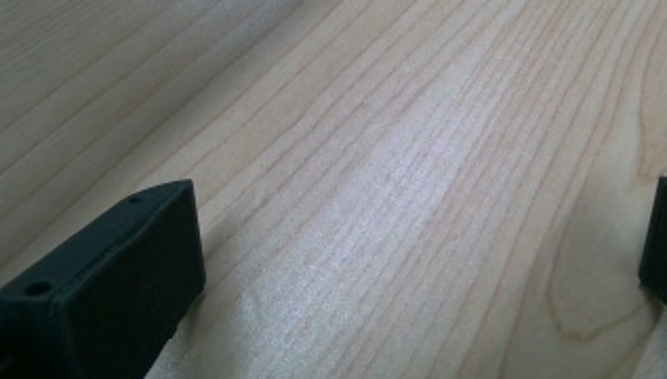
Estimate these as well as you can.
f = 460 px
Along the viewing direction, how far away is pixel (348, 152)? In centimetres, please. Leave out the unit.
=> 13.5
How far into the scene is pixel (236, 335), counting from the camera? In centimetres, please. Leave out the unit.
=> 9.8
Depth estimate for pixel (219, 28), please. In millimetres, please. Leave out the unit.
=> 158
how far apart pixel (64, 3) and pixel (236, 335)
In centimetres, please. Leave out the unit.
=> 14.2
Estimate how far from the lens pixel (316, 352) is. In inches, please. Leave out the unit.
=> 4.6
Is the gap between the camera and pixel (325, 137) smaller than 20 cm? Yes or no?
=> Yes
